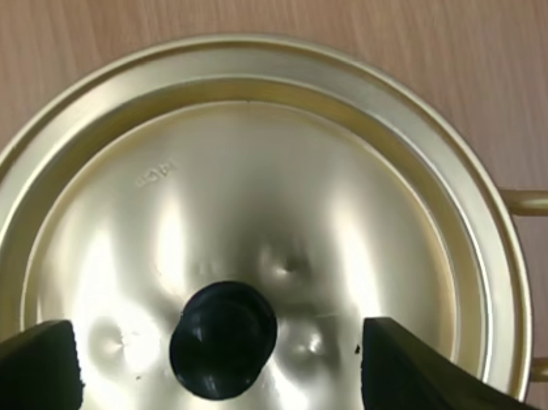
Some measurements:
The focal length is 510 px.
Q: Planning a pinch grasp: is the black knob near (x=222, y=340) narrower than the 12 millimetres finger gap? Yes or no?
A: No
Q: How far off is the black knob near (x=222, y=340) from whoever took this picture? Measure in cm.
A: Roughly 13.0 centimetres.
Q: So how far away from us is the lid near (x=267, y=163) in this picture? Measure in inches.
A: That's 6.2 inches.
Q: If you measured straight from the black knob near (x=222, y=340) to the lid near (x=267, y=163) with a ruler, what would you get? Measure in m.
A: The distance is about 0.056 metres.
